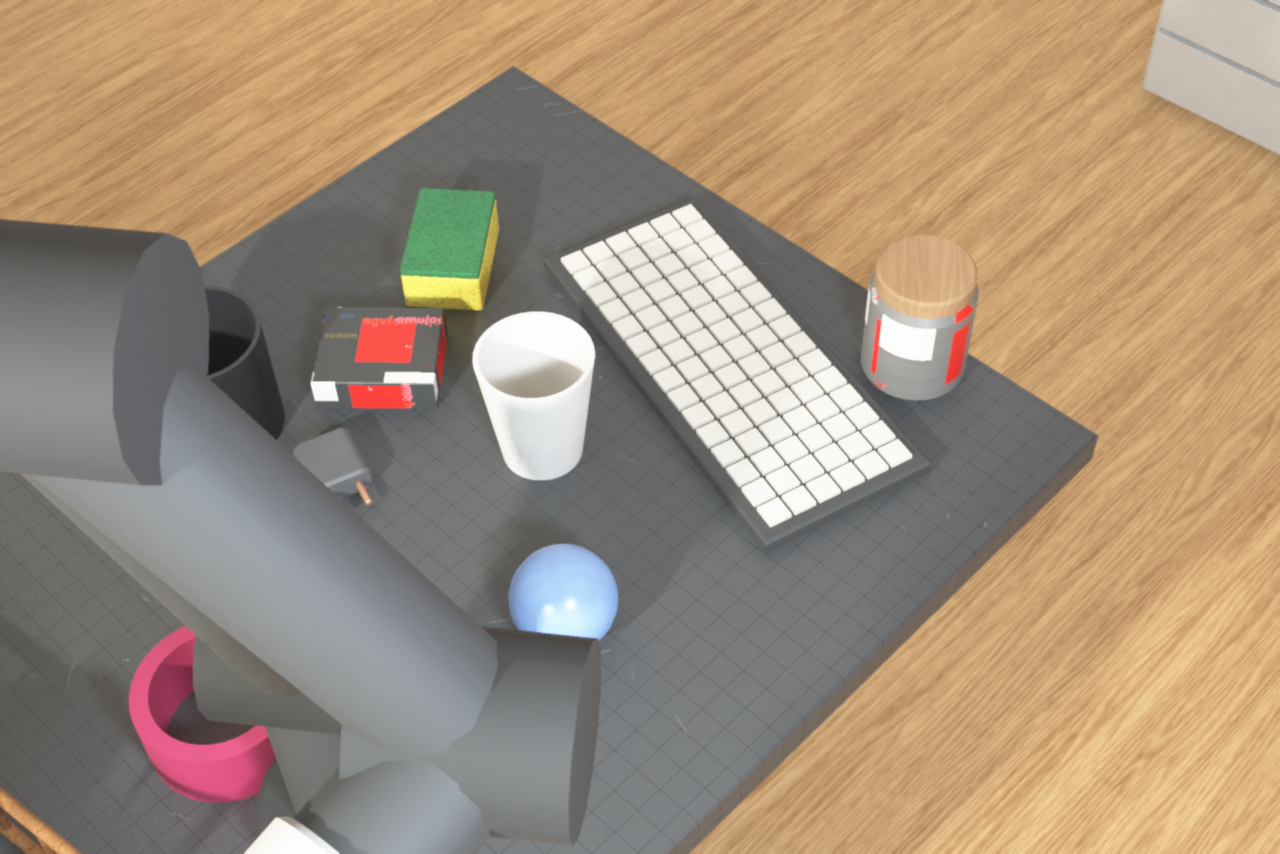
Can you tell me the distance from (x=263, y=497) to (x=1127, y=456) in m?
1.62

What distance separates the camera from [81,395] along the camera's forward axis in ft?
1.64

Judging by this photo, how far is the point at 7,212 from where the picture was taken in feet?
7.65

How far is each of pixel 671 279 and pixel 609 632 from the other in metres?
0.29

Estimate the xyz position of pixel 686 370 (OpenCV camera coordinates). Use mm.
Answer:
(32, -39, 1206)

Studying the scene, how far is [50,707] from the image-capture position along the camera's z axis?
1.06m

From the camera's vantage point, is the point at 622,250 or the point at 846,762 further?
the point at 846,762

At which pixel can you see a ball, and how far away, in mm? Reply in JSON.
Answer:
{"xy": [564, 593], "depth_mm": 1033}

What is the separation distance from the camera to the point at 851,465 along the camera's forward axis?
1150 millimetres

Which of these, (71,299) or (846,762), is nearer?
(71,299)

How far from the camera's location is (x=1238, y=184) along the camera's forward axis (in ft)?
7.62

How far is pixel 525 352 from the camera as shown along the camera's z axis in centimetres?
115.6

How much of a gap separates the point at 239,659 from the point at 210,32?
1979 mm

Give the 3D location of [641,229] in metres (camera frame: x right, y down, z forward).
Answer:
(0.001, -0.146, 1.296)

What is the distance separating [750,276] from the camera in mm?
1263

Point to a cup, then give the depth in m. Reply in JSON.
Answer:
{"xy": [536, 371], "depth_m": 1.169}

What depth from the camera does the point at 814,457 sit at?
115.8cm

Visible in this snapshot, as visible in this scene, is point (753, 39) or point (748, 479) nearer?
point (748, 479)

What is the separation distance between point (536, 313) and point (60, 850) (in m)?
0.44
